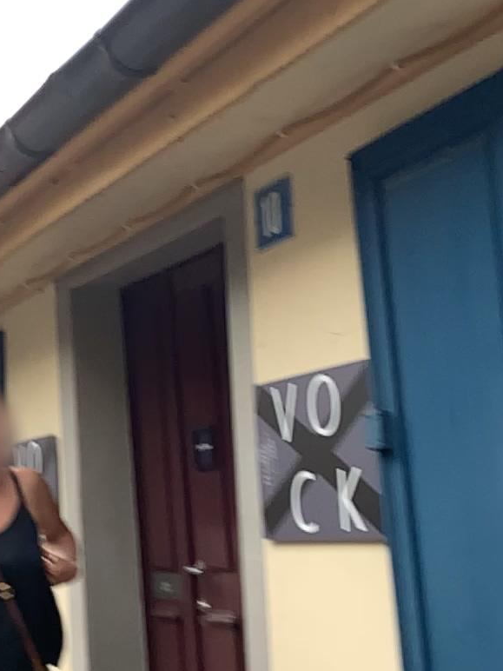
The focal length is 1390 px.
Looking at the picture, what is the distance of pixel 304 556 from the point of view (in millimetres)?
3230

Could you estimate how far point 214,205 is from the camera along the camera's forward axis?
12.7 feet

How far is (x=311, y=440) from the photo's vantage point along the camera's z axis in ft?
10.6

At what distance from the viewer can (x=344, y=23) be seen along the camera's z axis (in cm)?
251

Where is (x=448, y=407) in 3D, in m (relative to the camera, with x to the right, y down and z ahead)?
(0.37, 0.13, 2.68)

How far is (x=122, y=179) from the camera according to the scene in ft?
12.1

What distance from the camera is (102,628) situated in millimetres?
4805

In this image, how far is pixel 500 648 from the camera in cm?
252

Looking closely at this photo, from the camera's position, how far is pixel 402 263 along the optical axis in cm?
284

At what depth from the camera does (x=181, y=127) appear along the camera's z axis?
3.17m
